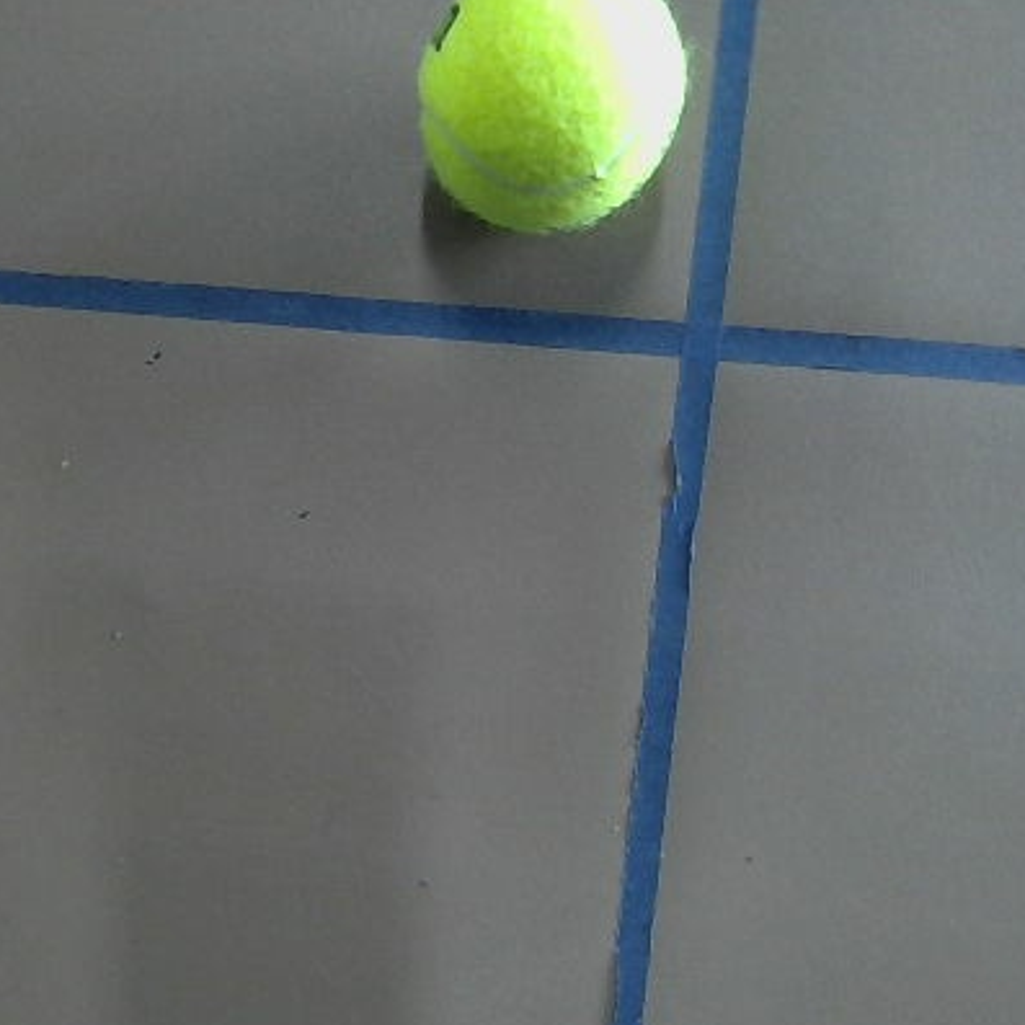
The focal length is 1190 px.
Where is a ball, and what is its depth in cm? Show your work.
Position in the image: (551, 86)
Endpoints: (422, 111), (680, 111)
Size in pixels = 680 − 422 = 258 px
Real size ≈ 6.4 cm
Depth = focal length × real size ÷ size in pixels = 1190 × 6.4 ÷ 258 = 29.5 cm
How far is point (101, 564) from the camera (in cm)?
36.0
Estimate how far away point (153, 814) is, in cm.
36.2
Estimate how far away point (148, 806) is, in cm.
36.2
